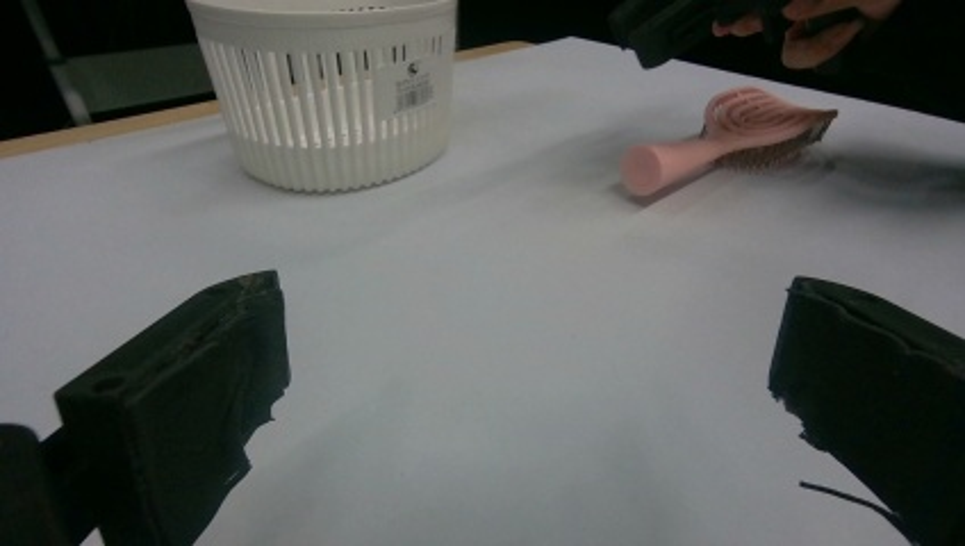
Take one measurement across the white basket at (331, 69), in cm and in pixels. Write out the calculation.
Actual size ~ 13.5 cm
Opposite edges: (219, 95), (449, 95)
Size in the image = 449 - 219 = 230 px
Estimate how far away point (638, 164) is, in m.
0.301
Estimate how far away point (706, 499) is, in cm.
15.6
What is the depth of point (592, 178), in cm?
33.9
